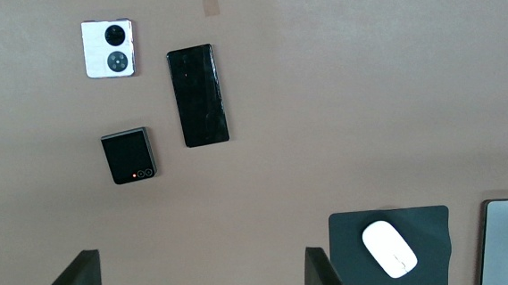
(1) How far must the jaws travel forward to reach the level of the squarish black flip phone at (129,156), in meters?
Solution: It's 0.393 meters.
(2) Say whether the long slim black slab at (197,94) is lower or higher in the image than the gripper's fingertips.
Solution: In the image, the long slim black slab at (197,94) appears higher than the gripper's fingertips.
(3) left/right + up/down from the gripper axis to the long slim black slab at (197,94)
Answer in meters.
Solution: Move the gripper 0.035 meters left and 0.076 meters up.
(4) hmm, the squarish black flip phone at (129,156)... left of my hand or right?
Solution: Should be left.
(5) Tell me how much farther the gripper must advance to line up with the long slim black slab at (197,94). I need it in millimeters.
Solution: 393 millimeters or so.
